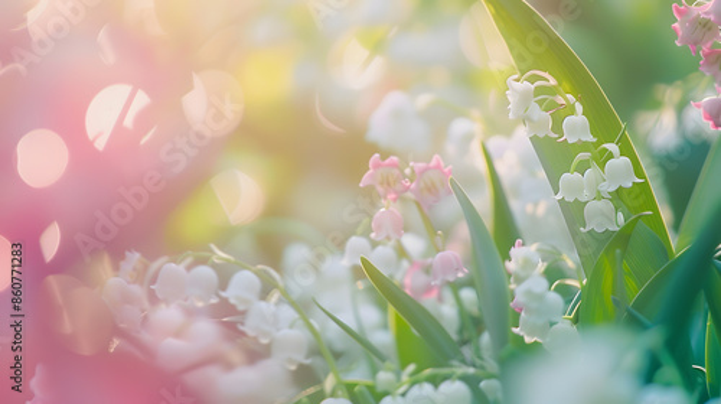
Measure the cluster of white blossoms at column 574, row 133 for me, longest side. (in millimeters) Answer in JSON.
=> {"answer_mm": 31}
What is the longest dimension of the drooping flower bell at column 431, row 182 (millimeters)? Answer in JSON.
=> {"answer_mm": 10}
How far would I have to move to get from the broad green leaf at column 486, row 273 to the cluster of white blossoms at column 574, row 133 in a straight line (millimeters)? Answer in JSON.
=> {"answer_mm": 30}
